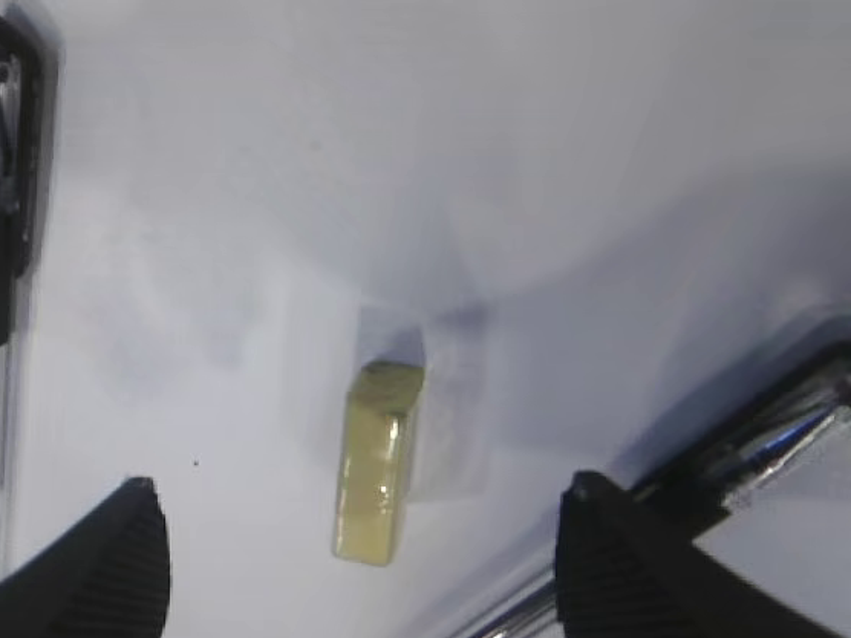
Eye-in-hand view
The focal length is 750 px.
If a text caption were centered exactly between the pale yellow eraser at (380, 413) and the pen at (2, 110), on which side of the caption would the pale yellow eraser at (380, 413) be: left or right?
right
Which way, left or right in the camera's view, would the pale yellow eraser at (380, 413) move if kicked on the side turned toward the pen at (2, 110)?
right
Moving your eyes downward from the top of the picture, which do you hit first: the pen at (2, 110) or the pale yellow eraser at (380, 413)?
the pen
